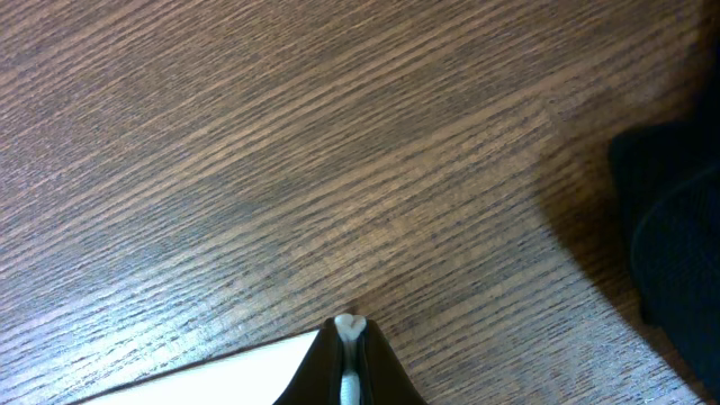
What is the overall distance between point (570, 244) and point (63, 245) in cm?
14.7

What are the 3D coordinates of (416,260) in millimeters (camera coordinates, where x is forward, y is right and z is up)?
(101, 17, -16)

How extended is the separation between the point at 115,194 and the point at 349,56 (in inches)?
3.16

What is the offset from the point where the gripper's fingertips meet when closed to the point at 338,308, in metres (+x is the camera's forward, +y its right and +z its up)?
(0.008, -0.005, 0.005)

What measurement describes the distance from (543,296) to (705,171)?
45 mm

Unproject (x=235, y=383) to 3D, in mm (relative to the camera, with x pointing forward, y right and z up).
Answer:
(104, -35, -52)

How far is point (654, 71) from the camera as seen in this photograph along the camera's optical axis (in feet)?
0.32

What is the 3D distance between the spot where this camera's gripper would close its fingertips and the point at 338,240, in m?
0.03

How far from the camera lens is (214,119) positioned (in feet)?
0.35

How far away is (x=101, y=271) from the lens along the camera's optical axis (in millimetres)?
108

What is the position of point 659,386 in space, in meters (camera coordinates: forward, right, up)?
(0.096, 0.081, -0.049)

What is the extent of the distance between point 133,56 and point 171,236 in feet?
0.18

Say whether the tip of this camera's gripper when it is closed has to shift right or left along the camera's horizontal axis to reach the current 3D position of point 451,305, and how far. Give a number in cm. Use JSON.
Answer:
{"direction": "right", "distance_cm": 2.6}

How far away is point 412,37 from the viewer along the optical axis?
103mm

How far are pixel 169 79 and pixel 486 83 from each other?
9.2 cm

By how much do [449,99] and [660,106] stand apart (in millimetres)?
57

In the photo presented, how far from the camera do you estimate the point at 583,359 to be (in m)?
0.10

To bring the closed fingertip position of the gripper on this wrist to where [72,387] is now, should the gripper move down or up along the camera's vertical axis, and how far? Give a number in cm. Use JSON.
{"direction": "down", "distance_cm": 2.0}

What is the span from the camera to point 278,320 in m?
0.10

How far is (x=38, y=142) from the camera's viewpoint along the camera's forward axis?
0.11m

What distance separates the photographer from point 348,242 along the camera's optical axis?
10.3 centimetres

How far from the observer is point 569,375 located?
98mm
